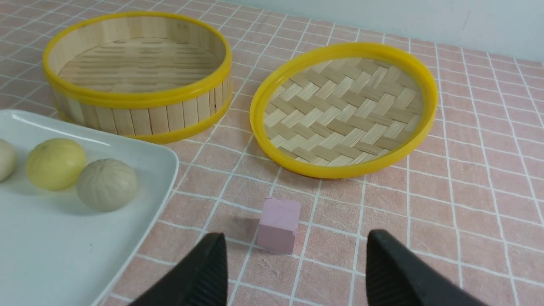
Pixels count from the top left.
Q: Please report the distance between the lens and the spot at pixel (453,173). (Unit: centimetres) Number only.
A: 46.0
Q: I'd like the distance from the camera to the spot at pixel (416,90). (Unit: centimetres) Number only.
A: 46.1
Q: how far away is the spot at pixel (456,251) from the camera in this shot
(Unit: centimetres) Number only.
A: 37.5
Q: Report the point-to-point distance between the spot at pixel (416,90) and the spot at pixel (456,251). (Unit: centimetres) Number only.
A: 19.2
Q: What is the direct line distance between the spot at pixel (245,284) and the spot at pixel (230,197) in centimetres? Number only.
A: 9.9
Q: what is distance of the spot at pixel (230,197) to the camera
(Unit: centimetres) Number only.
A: 40.0
